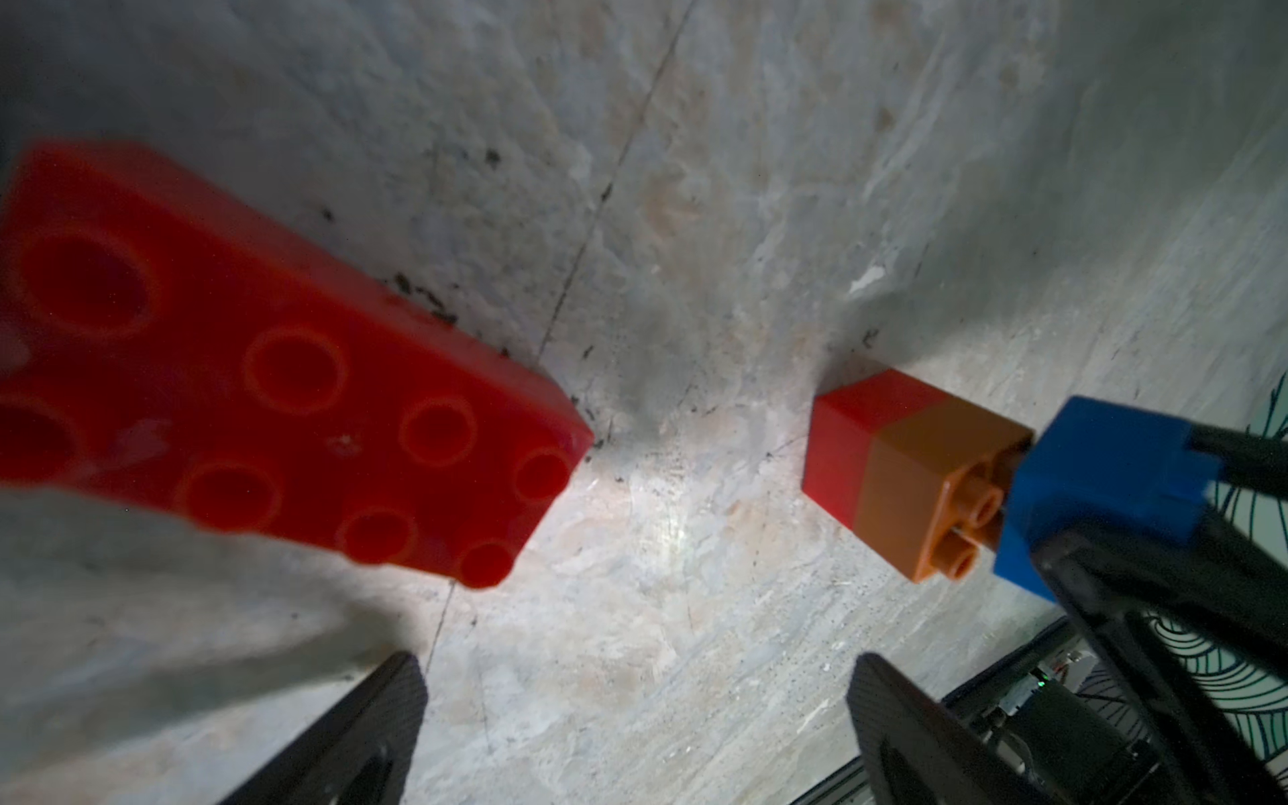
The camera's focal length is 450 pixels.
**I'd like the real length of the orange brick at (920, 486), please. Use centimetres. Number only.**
4.5

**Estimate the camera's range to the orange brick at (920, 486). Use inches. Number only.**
4.2

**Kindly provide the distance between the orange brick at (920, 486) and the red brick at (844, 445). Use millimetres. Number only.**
20

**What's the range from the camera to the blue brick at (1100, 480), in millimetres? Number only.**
93

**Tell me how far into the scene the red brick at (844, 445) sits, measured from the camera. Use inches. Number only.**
4.8

